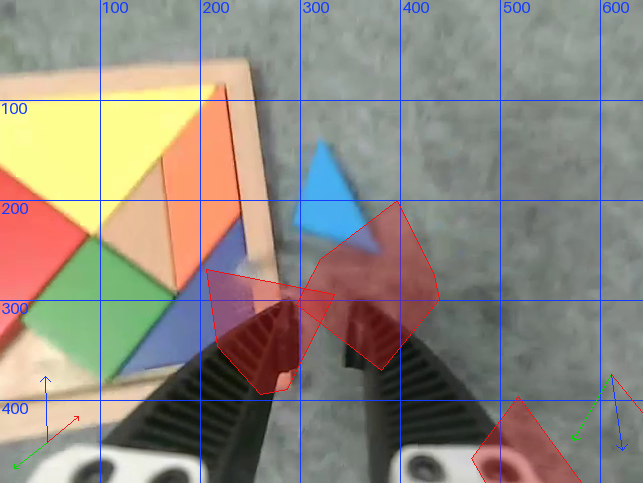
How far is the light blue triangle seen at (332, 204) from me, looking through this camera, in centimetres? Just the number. 17.0
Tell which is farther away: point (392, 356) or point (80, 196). point (80, 196)
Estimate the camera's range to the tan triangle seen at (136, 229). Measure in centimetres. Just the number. 16.2
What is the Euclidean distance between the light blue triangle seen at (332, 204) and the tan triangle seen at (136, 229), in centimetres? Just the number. 7.1
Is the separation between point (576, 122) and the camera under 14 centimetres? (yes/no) no
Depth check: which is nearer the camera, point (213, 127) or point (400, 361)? point (400, 361)
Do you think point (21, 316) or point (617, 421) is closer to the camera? point (21, 316)
